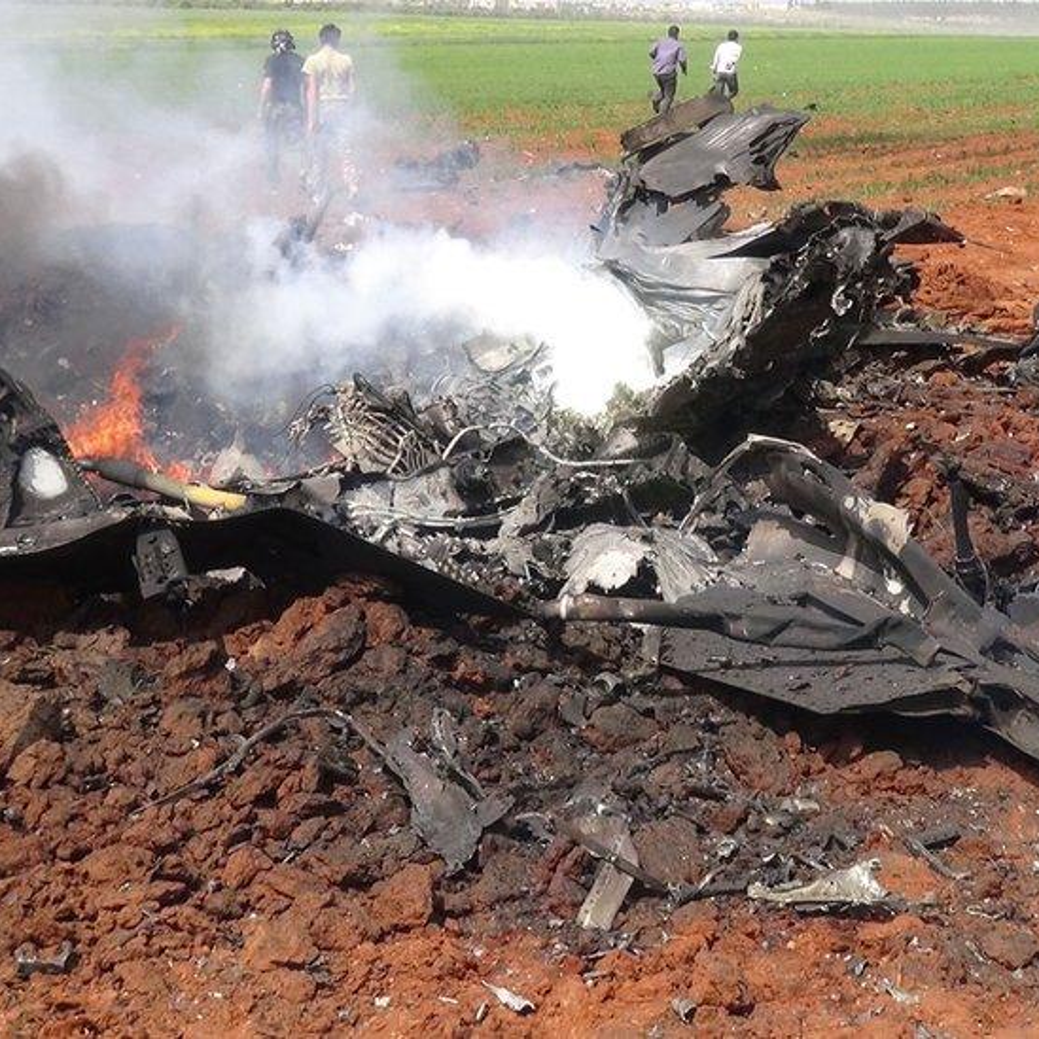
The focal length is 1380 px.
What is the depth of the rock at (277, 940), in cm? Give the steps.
Opposite edges: (244, 947), (317, 947)
Physical size ≈ 22.9 cm
Size in pixels = 317 - 244 = 73 px
Depth = focal length × physical size / size in pixels = 1380 × 22.9 / 73 = 432.9 cm
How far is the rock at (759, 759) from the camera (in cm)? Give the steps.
Opposite edges: (723, 728), (786, 788)
Physical size ≈ 34.5 cm
Size in pixels = √((786 - 723)² + (788 - 728)²) = 87 px
Depth = focal length × physical size / size in pixels = 1380 × 34.5 / 87 = 547.2 cm
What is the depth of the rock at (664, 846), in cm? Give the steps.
Opposite edges: (636, 850), (703, 851)
Physical size ≈ 24.2 cm
Size in pixels = √((703 - 636)² + (851 - 850)²) = 67 px
Depth = focal length × physical size / size in pixels = 1380 × 24.2 / 67 = 498.4 cm
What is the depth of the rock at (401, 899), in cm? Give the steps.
Opposite edges: (408, 864), (408, 930)
Physical size ≈ 22.2 cm
Size in pixels = 930 - 864 = 66 px
Depth = focal length × physical size / size in pixels = 1380 × 22.2 / 66 = 464.2 cm
